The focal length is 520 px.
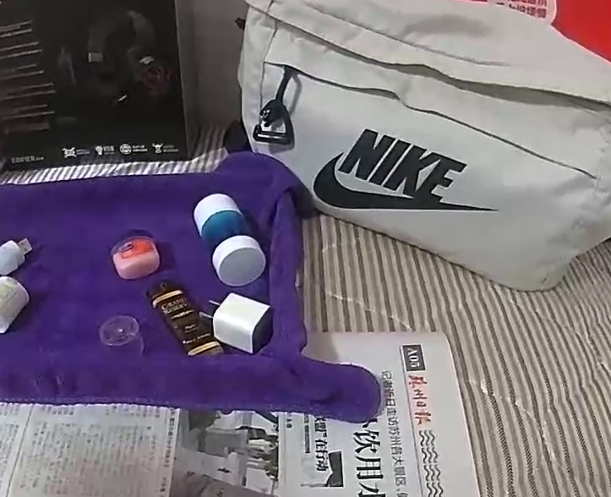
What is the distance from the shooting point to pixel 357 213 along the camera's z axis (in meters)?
0.435

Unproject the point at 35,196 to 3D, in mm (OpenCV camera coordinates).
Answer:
(-239, -58, 428)

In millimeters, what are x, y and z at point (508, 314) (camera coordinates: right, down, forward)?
(160, 45, 386)

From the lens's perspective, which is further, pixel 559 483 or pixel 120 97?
pixel 120 97

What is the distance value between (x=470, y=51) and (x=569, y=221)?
0.147 metres

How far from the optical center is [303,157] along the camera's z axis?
43.2 centimetres

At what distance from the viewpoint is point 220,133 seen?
23.28 inches

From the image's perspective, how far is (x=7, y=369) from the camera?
0.271 metres

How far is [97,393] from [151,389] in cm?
3.6

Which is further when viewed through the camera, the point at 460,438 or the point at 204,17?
the point at 204,17

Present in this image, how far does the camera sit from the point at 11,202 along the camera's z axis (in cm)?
42.6

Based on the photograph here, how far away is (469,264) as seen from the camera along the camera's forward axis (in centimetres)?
41.4

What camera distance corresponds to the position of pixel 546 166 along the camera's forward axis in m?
0.352

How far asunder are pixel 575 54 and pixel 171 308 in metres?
0.360

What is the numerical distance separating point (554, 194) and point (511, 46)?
0.120 metres

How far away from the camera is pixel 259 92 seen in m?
0.432
